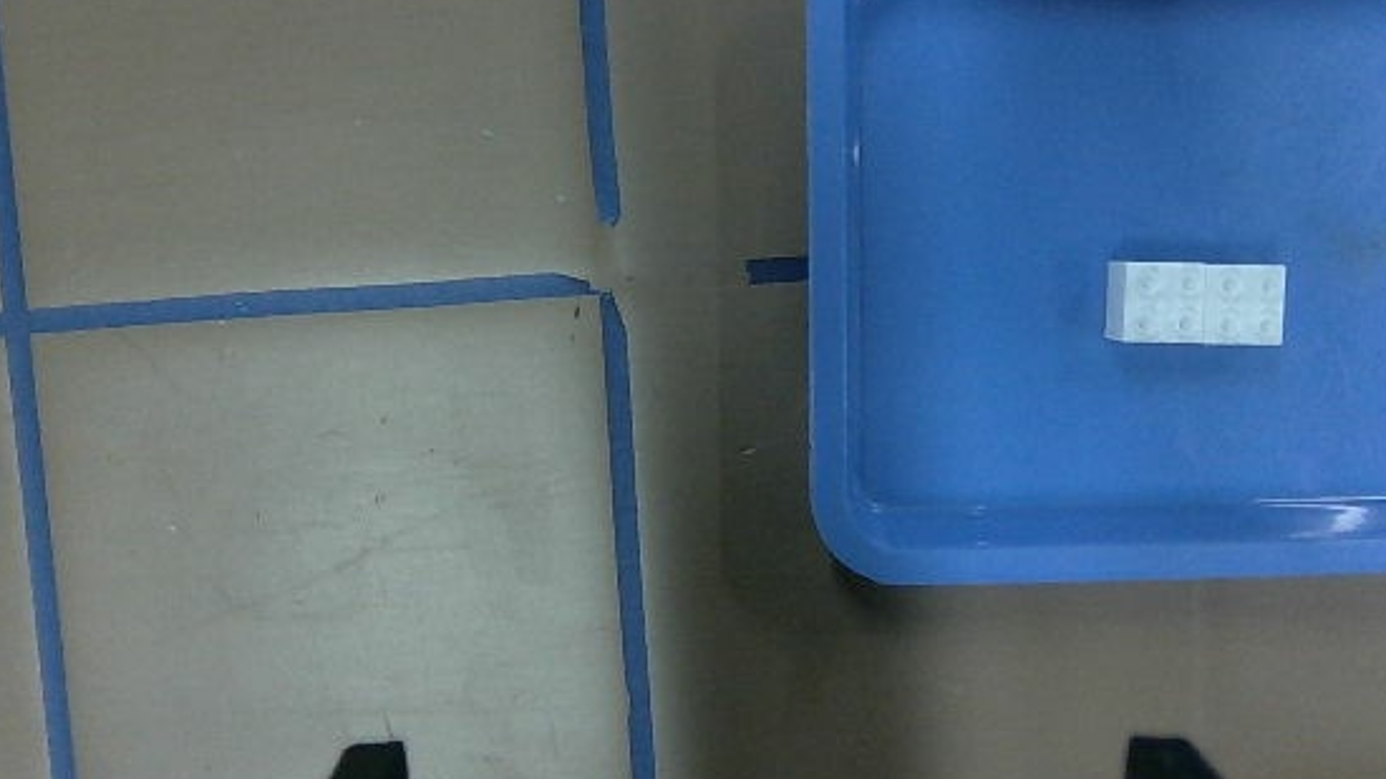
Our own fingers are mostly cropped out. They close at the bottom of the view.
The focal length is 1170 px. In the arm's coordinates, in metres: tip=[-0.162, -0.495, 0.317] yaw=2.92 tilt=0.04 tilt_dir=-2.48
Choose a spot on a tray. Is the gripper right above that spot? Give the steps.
Tray: pixel (1069, 81)
Going straight down, the gripper lands at: (691, 413)
Offset right in the image ~ 0.155 m
Offset up in the image ~ 0.135 m
Image right, in the arm's axes = (cos(yaw), sin(yaw)) = (cos(2.92), sin(2.92)) = (-0.976, 0.220)
Image up, in the arm's axes = (-sin(yaw), cos(yaw)) = (-0.220, -0.976)
Move = offset right * image right + offset up * image up = 0.155 * (-0.976, 0.220) + 0.135 * (-0.220, -0.976) = (-0.181, -0.098) m
New position = tip + move = (-0.162, -0.495) + (-0.181, -0.098) = (-0.343, -0.593) m
Distance to move = sqrt((-0.181)**2 + (-0.098)**2) = 0.206 m
Lined up (within 0.02 m)? 0.206 >= 0.02, so no
